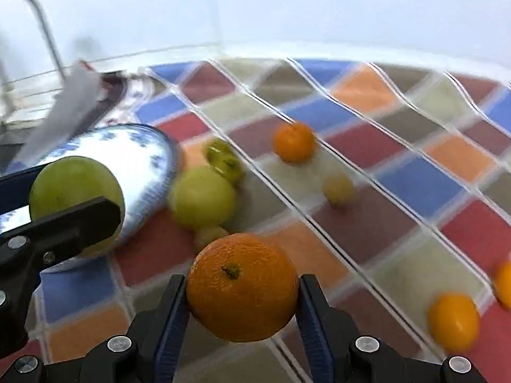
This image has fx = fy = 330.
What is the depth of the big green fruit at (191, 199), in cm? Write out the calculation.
Physical span ≈ 5.2 cm
Opposite edges: (168, 203), (234, 192)
Span in the image = √((234 − 168)² + (203 − 192)²) = 67 px
Depth = focal length × physical span ÷ span in the image = 330 × 5.2 ÷ 67 = 25.6 cm
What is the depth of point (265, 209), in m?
0.27
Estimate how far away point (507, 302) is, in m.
0.16
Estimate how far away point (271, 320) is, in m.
0.11
